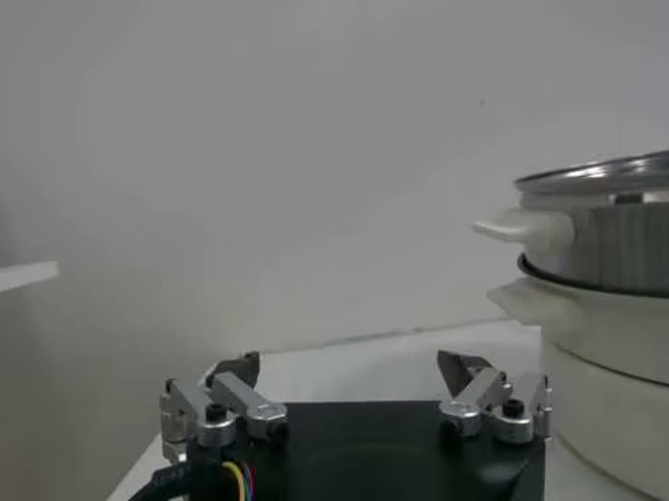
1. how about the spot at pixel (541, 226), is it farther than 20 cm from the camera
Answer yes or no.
yes
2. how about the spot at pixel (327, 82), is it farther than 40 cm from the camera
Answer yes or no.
yes
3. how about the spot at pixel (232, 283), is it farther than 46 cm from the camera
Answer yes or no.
yes
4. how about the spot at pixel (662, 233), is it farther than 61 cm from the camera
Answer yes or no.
no
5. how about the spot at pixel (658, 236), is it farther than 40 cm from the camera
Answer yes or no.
no
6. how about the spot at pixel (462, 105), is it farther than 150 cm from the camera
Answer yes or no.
no
